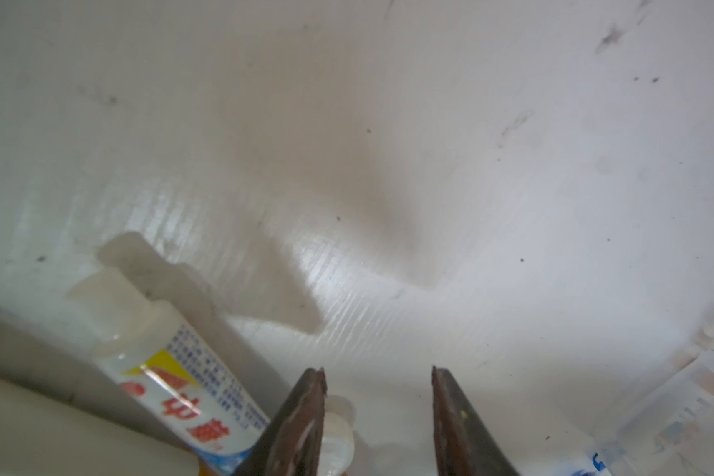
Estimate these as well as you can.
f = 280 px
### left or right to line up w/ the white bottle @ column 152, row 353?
left

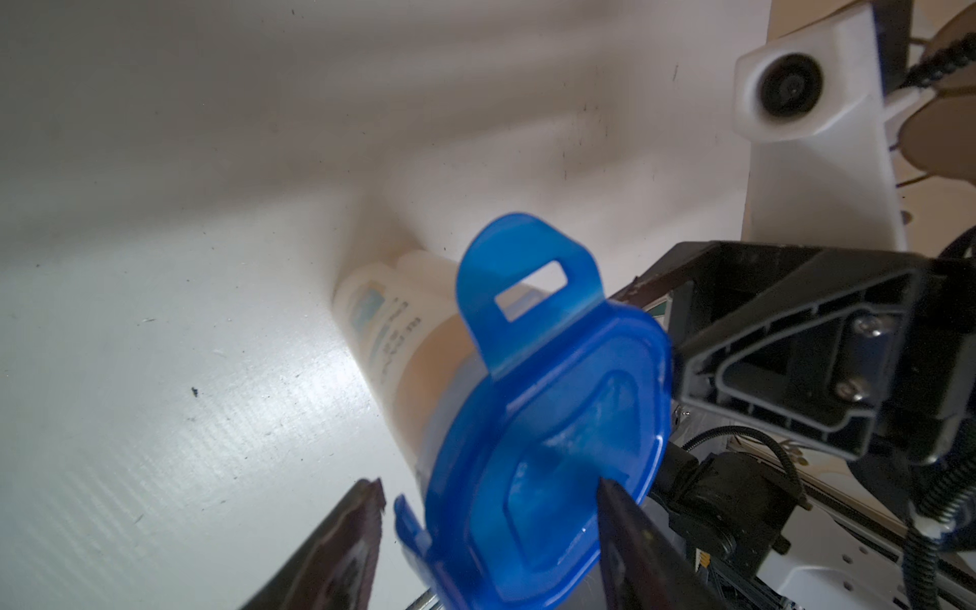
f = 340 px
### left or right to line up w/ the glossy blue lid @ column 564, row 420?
right

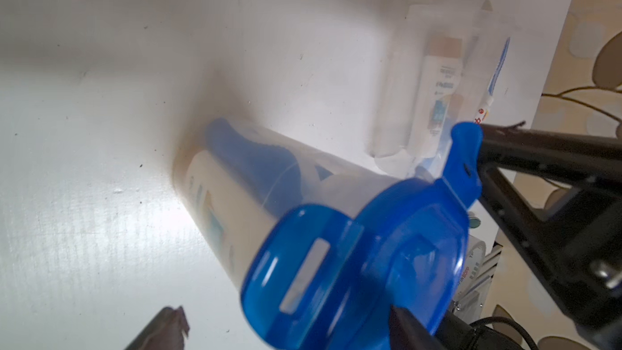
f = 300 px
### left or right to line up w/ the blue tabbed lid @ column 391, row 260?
right

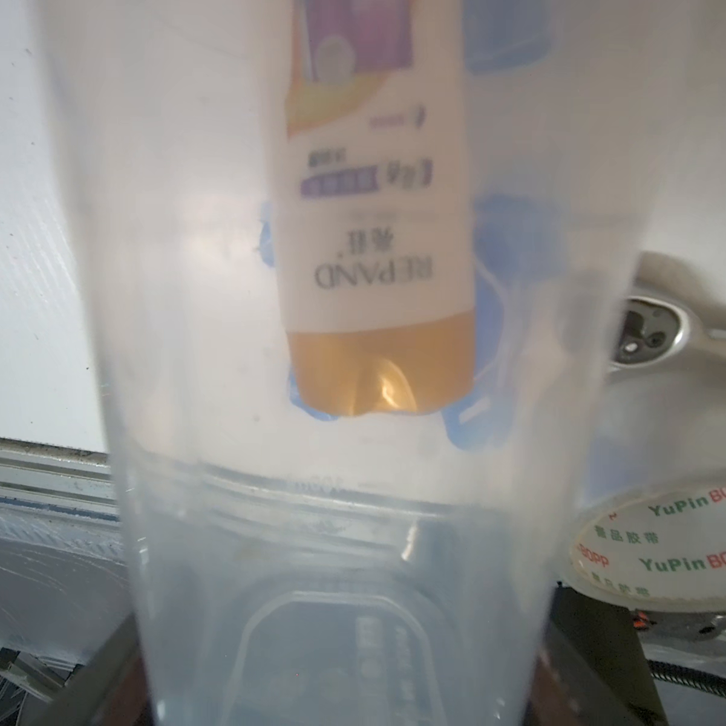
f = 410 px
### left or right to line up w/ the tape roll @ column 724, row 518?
right

